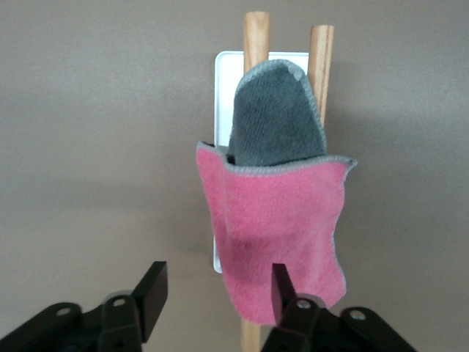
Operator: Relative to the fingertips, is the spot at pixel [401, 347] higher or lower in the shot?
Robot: Lower.
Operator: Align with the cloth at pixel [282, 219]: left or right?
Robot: Right.
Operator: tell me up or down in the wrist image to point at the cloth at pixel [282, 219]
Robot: Up.
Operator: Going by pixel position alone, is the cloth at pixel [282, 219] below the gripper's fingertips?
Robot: No.
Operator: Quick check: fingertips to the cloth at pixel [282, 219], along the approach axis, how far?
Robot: 0.7 inches.
